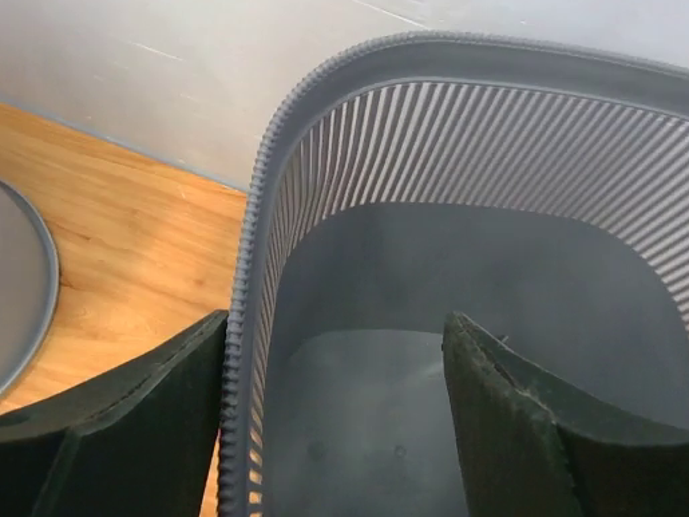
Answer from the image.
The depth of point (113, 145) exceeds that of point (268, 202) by 33.1 centimetres.
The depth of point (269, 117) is 39.3 centimetres.
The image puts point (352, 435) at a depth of 27.1 centimetres.
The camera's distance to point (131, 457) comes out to 8.5 centimetres.
